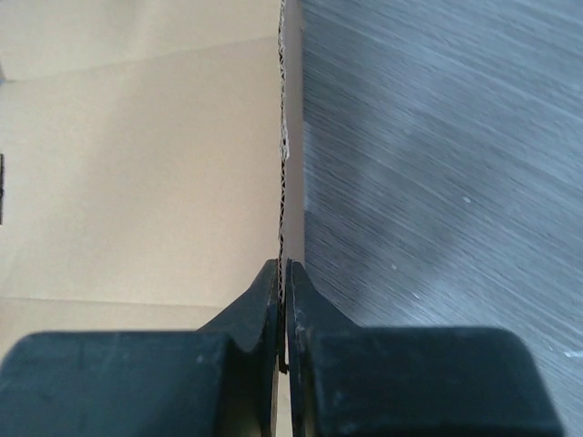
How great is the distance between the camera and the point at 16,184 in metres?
0.30

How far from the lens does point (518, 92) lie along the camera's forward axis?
0.20 metres

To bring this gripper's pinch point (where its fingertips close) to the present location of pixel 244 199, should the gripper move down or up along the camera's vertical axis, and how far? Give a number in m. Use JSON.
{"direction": "up", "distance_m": 0.033}

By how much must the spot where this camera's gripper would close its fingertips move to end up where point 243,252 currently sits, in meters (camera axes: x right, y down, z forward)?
(-0.027, 0.003, 0.096)

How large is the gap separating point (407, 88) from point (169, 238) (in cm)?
18.9

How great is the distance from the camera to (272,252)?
23.9 cm

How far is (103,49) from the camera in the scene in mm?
273

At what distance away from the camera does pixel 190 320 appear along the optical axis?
257mm

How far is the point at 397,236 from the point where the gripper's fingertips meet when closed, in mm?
100

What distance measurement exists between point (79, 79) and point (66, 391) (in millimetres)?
315

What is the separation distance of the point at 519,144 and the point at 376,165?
80mm

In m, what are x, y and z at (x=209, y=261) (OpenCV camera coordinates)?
(-0.055, 0.028, 0.252)

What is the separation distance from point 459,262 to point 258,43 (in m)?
0.19

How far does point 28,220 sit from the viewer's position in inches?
11.65

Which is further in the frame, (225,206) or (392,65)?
(225,206)

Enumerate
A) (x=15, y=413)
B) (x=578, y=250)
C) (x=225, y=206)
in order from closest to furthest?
(x=15, y=413) → (x=578, y=250) → (x=225, y=206)

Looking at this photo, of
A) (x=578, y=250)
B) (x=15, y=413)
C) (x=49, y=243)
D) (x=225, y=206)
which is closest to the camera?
(x=15, y=413)

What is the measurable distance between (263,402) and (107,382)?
1.55 inches

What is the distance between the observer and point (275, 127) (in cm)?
23.9

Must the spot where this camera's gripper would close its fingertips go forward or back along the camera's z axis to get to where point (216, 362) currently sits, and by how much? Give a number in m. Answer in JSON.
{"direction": "back", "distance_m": 0.112}

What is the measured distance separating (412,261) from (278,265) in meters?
0.12

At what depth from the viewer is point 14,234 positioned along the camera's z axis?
0.986 ft

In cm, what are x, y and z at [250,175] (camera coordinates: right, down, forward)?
(-2.4, -3.2, 24.3)

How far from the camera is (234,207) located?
0.810 feet

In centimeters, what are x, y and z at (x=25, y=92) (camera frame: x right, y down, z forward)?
(-21.8, -10.9, 29.5)

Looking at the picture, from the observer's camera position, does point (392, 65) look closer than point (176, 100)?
Yes

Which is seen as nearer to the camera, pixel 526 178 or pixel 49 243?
pixel 526 178
